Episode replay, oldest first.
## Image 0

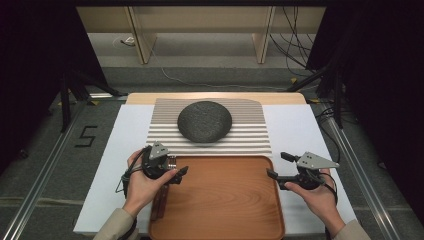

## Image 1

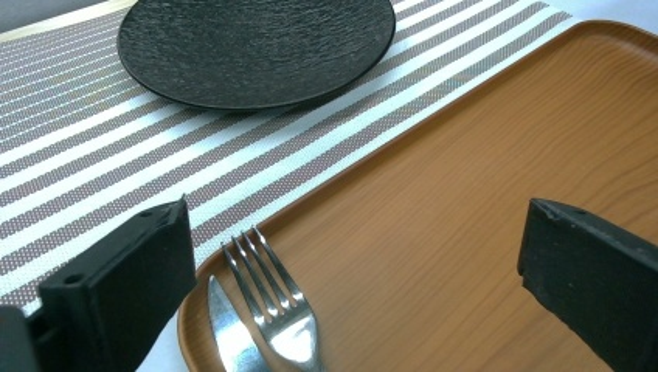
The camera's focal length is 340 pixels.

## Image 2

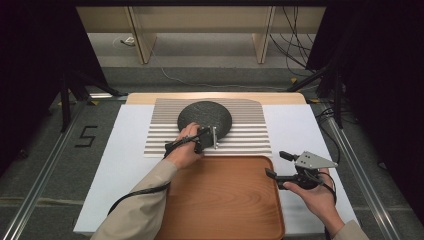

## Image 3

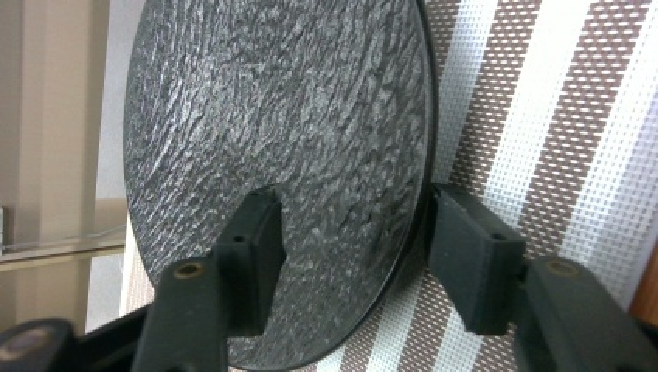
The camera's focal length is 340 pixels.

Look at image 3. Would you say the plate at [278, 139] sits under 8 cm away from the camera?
no
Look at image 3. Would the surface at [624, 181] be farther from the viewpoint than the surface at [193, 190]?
no
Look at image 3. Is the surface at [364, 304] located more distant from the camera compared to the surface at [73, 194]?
no
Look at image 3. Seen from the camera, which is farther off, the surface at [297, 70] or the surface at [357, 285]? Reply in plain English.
The surface at [297, 70], by depth.
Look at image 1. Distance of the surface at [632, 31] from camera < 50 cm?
yes
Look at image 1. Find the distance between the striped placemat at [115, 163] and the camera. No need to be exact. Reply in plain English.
21 cm or so.
